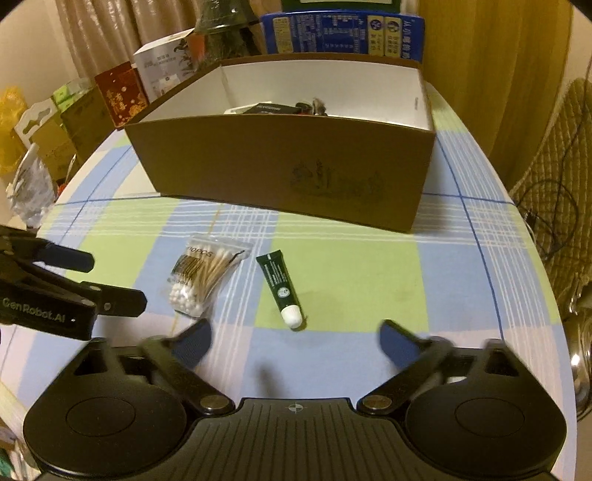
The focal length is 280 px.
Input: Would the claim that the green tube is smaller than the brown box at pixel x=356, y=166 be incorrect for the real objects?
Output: No
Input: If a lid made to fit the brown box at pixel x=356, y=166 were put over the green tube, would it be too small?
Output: No
